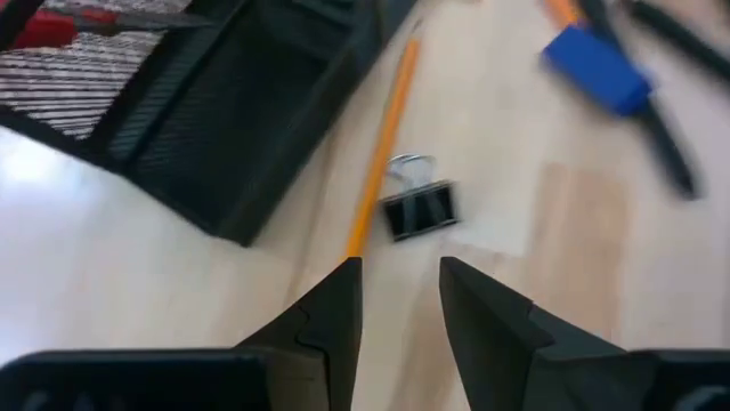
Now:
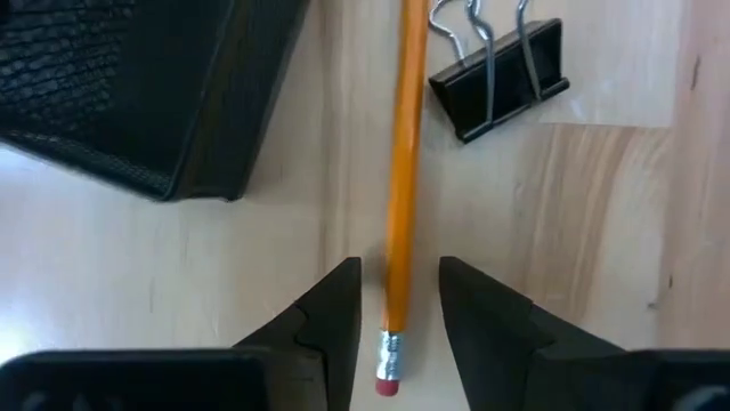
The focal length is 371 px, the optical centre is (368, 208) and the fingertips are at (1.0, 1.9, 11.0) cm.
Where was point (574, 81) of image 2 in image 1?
[466, 220]
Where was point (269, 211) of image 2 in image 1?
[264, 260]
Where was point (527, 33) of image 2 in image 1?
[438, 186]
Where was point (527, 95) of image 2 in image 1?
[434, 221]
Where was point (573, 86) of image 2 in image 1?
[464, 222]
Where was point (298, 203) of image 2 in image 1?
[282, 259]
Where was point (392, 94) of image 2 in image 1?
[356, 199]
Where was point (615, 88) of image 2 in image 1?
[491, 228]
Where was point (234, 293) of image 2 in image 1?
[227, 312]
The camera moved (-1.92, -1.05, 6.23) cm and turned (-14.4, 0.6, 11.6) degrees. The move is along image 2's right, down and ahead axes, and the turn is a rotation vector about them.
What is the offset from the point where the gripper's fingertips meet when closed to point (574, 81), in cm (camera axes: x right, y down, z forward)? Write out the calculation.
Match in image 1: (466, 220)
Lens distortion: small
Corrected for the turn = (466, 220) rotated by (14.4, -0.6, -11.6) degrees = (456, 106)
Parallax in x = 456 - 574 = -118 px
Pixels from centre = 456 - 368 = 88 px
Depth = (focal length * move right - pixels from centre * move ahead) / parallax = (371 * (-1.92) - 88 * 6.23) / (-118) = (-712.32 - 548.24) / (-118) = -1260.56 / (-118) = 10.7 cm
Right of the camera = (x - centre x) * depth / focal length = (574 - 368) * 10.7 / 371 = 5.9 cm
Down from the camera = (y - centre y) * depth / focal length = (81 - 208) * 10.7 / 371 = -3.7 cm
Offset = (right, down, depth) - fingertips = (5.9, -3.7, 10.7) - (1.0, 1.9, 11.0) = (4.9, -5.6, -0.3) cm
Is that point where the fingertips would close? no
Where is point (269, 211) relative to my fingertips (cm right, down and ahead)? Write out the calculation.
Match in image 1: (264, 260)
Lens distortion: small
Corrected for the turn = (264, 260) rotated by (14.4, -0.6, -11.6) degrees = (264, 187)
Parallax in y = 187 - 211 = -24 px
Pixels from centre = 187 - 208 = -21 px
Depth = (focal length * move down - pixels from centre * move ahead) / parallax = (371 * (-1.05) - (-21) * 6.23) / (-24) = (-389.55 - (-130.83)) / (-24) = -258.72 / (-24) = 10.8 cm
Right of the camera = (x - centre x) * depth / focal length = (269 - 368) * 10.8 / 371 = -2.9 cm
Down from the camera = (y - centre y) * depth / focal length = (211 - 208) * 10.8 / 371 = 0.1 cm
Offset = (right, down, depth) - fingertips = (-2.9, 0.1, 10.8) - (1.0, 1.9, 11.0) = (-3.9, -1.8, -0.2) cm
Is that point where the fingertips would close? maybe
